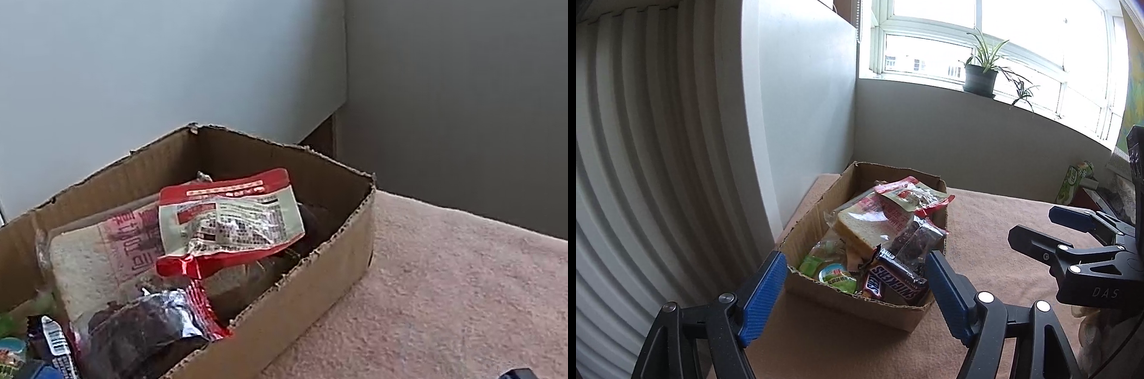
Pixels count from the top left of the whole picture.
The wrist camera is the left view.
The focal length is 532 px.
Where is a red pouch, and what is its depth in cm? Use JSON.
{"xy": [232, 217], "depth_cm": 26.6}
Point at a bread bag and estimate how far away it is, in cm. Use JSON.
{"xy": [107, 256], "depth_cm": 28.5}
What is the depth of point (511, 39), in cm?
66.9
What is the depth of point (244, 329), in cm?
23.4
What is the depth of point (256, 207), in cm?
28.1
